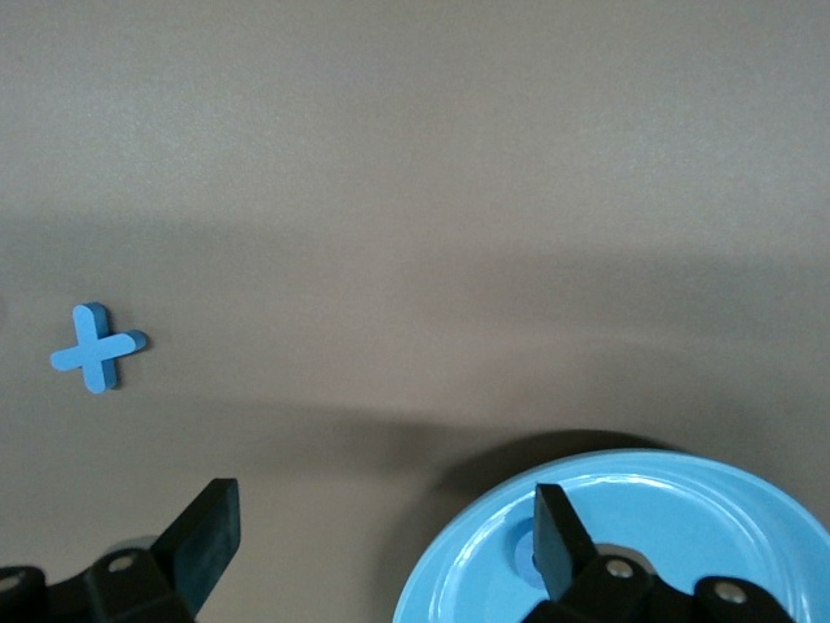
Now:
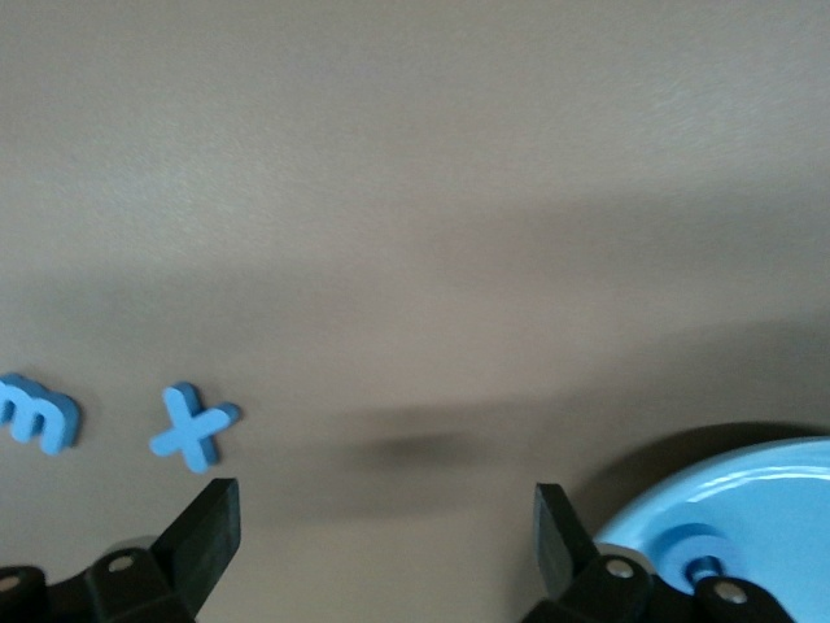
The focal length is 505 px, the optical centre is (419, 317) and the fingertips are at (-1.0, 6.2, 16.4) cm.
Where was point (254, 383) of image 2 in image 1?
[170, 318]
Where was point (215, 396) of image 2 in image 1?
[126, 322]
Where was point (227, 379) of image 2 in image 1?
[142, 309]
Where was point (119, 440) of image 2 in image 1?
[19, 349]
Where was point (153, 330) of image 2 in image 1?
[75, 246]
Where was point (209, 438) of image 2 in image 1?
[112, 361]
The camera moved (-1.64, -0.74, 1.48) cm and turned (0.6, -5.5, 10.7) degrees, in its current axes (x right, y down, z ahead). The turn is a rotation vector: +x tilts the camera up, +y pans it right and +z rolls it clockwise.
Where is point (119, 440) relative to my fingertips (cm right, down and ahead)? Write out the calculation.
Same point in image 1: (19, 349)
Lens distortion: small
Corrected for the turn = (19, 349) rotated by (-0.6, 5.5, -10.7) degrees = (104, 417)
Shift in y = 417 - 440 = -23 px
Pixels from centre = 417 - 317 = 100 px
Depth = (focal length × move down - pixels from centre × move ahead) / shift = (505 × (-0.74) - 100 × 1.48) / (-23) = (-373.7 - 148) / (-23) = -521.7 / (-23) = 22.7 cm
Right of the camera = (x - centre x) × depth / focal length = (119 - 419) × 22.7 / 505 = -13.5 cm
Down from the camera = (y - centre y) × depth / focal length = (440 - 317) × 22.7 / 505 = 5.5 cm
Offset = (right, down, depth) - fingertips = (-13.5, 5.5, 22.7) - (-1.0, 6.2, 16.4) = (-12.5, -0.7, 6.3) cm
Is that point where the fingertips would close? no
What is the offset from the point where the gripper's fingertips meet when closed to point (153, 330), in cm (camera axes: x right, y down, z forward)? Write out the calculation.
Same point in image 1: (75, 246)
Lens distortion: small
Corrected for the turn = (75, 246) rotated by (-0.6, 5.5, -10.7) degrees = (136, 312)
Shift in y = 312 - 330 = -18 px
Pixels from centre = 312 - 317 = -5 px
Depth = (focal length × move down - pixels from centre × move ahead) / shift = (505 × (-0.74) - (-5) × 1.48) / (-18) = (-373.7 - (-7.4)) / (-18) = -366.3 / (-18) = 20.4 cm
Right of the camera = (x - centre x) × depth / focal length = (153 - 419) × 20.4 / 505 = -10.7 cm
Down from the camera = (y - centre y) × depth / focal length = (330 - 317) × 20.4 / 505 = 0.5 cm
Offset = (right, down, depth) - fingertips = (-10.7, 0.5, 20.4) - (-1.0, 6.2, 16.4) = (-9.7, -5.7, 4.0) cm
Is that point where the fingertips would close? no
